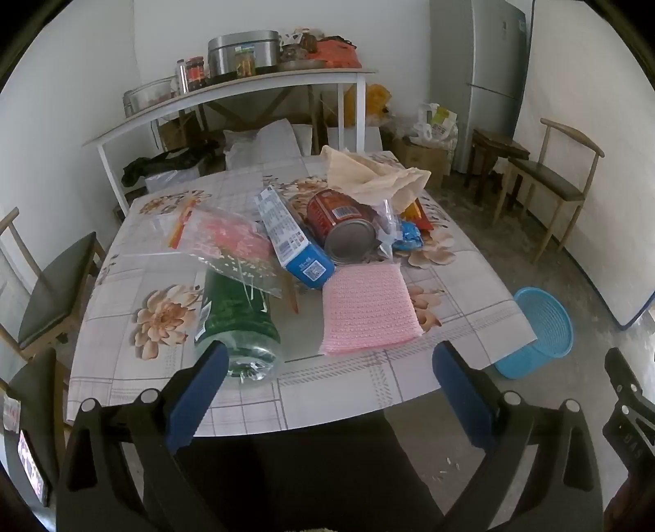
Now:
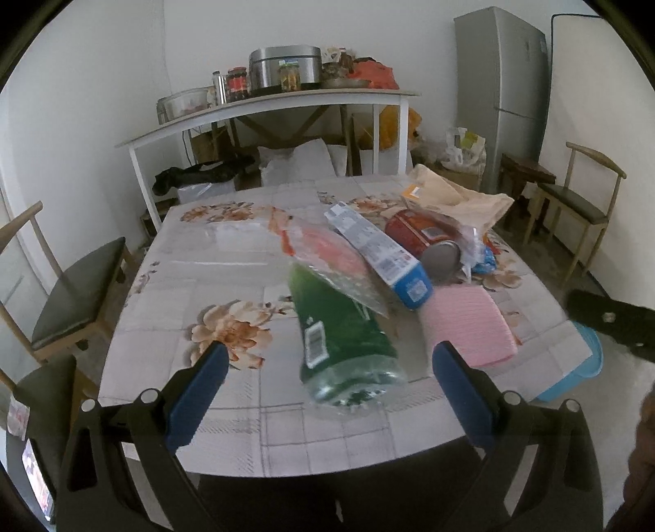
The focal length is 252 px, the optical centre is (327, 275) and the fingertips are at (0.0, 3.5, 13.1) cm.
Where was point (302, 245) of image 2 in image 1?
[197, 236]
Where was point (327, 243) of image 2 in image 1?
[228, 231]
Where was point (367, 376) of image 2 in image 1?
[235, 350]
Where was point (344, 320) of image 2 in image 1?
[223, 301]
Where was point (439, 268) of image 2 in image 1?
[354, 246]
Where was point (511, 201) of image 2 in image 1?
[427, 173]
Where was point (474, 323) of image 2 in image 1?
[372, 303]
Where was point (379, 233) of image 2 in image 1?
[287, 215]
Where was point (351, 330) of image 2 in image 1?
[227, 309]
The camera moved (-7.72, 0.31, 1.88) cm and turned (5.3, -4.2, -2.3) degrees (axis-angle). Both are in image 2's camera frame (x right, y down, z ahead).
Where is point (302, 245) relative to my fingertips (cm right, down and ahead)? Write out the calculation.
In image 1: (197, 236)
Lens distortion: too large to triangulate
Depth by eye ≈ 17.6 cm
Right of the camera = (x − centre x) × depth / focal length = (302 − 327) × 17.6 / 252 = -1.7 cm
Down from the camera = (y − centre y) × depth / focal length = (245 − 275) × 17.6 / 252 = -2.1 cm
From the fingertips = (right, down, depth) − fingertips = (-1.7, -2.1, 17.6) − (0.0, 3.5, 13.1) = (-1.7, -5.6, 4.5) cm
Is that point where the fingertips would close? no
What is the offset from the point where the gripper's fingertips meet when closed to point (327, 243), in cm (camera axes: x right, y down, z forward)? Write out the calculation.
In image 1: (228, 231)
Lens distortion: too large to triangulate
Depth by eye ≈ 20.9 cm
Right of the camera = (x − centre x) × depth / focal length = (327 − 327) × 20.9 / 252 = 0.0 cm
Down from the camera = (y − centre y) × depth / focal length = (243 − 275) × 20.9 / 252 = -2.7 cm
From the fingertips = (right, down, depth) − fingertips = (0.0, -2.7, 20.9) − (0.0, 3.5, 13.1) = (0.0, -6.2, 7.8) cm
Is that point where the fingertips would close? no
